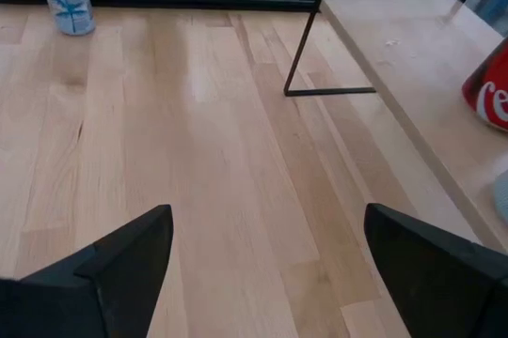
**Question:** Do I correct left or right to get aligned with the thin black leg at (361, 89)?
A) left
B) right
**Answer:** B)

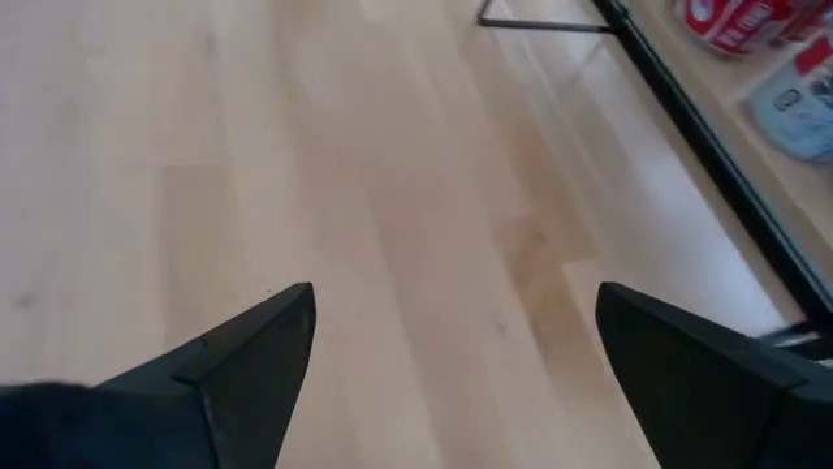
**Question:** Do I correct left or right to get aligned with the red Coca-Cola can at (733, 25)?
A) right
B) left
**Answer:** A)

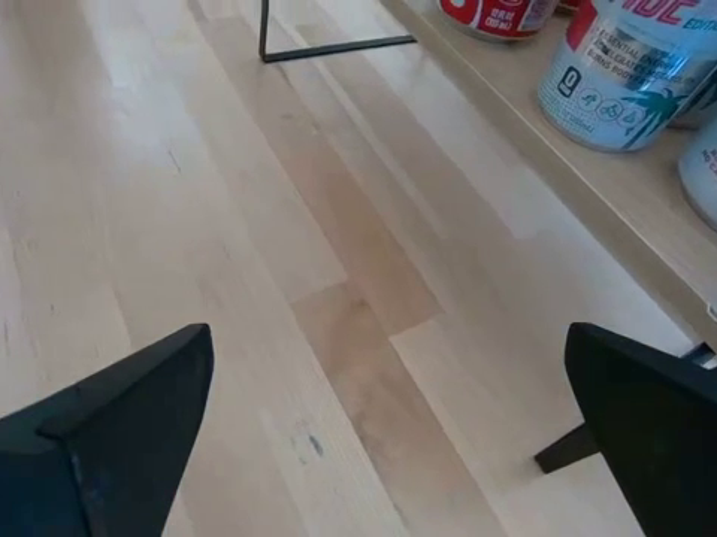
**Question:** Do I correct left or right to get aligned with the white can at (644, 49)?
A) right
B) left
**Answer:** A)

